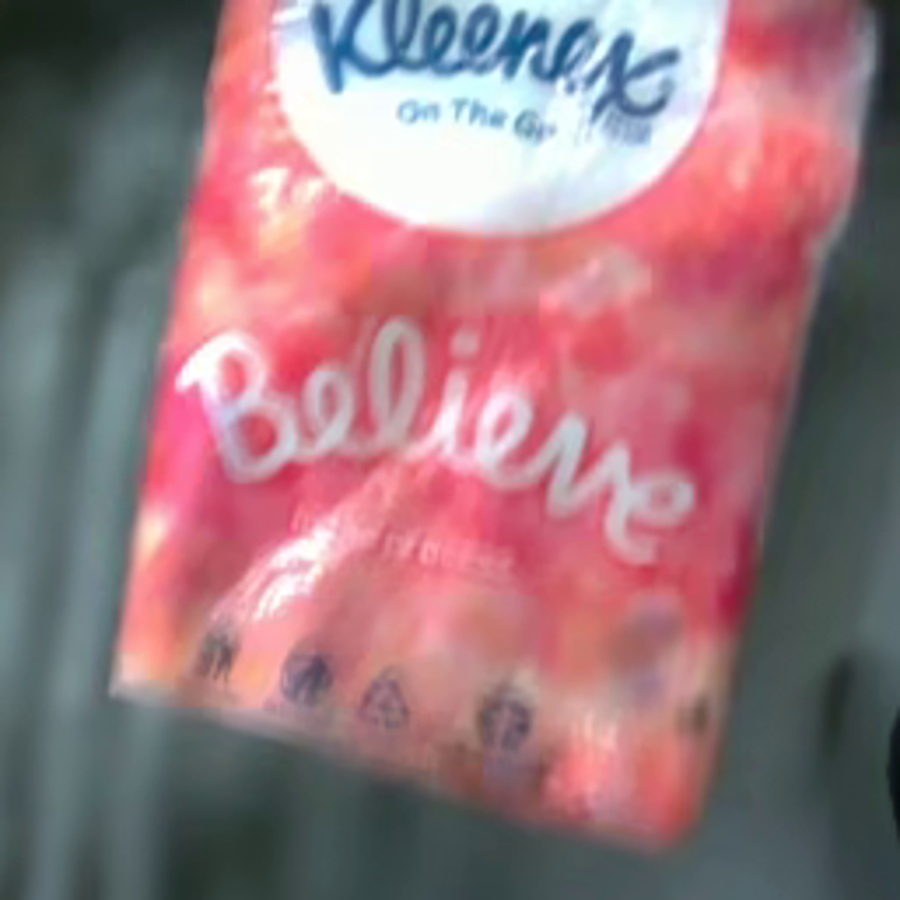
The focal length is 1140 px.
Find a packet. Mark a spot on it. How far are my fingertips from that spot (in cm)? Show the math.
Where the fingertips would meet: at (305, 734), depth: about 9.5 cm
Packet: at (530, 166), depth: about 9.8 cm
Ahead = object depth - fingertip depth = 9.8 - 9.5 = 0.3 cm
Right of the fingertips: about 1.9 cm
Down from the fingertips: about -4.8 cm
Total distance = sqrt(ahead^2 + right^2 + down^2) = sqrt(0.3^2 + 1.9^2 + (-4.8)^2) = 5.2 cm
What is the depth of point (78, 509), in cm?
13.5
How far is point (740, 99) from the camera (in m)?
0.094
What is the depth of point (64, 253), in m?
0.133
